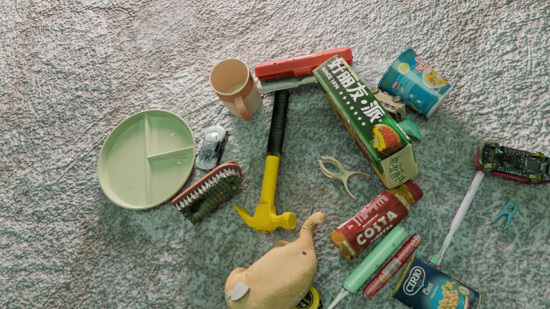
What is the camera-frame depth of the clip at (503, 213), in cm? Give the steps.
Edges: (519, 204), (501, 230)
Real size across the view ≈ 5.2 cm
Apparent size = √((519 - 501)² + (230 - 204)²) = 32 px
Focal length ≈ 390 px
Distance = focal length × real size / apparent size = 390 × 5.2 / 32 = 63.4 cm
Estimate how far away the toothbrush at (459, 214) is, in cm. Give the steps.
Edges: (480, 170), (432, 264)
Real size across the view ≈ 18.2 cm
Apparent size = √((480 - 432)² + (264 - 170)²) = 106 px
Distance = focal length × real size / apparent size = 390 × 18.2 / 106 = 67.0 cm
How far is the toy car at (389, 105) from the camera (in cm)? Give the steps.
Edges: (373, 87), (402, 120)
Real size across the view ≈ 8.3 cm
Apparent size = √((402 - 373)² + (120 - 87)²) = 44 px
Distance = focal length × real size / apparent size = 390 × 8.3 / 44 = 73.6 cm
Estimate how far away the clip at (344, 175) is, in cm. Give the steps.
Edges: (321, 156), (355, 199)
Real size across the view ≈ 10.4 cm
Apparent size = √((355 - 321)² + (199 - 156)²) = 55 px
Distance = focal length × real size / apparent size = 390 × 10.4 / 55 = 73.7 cm
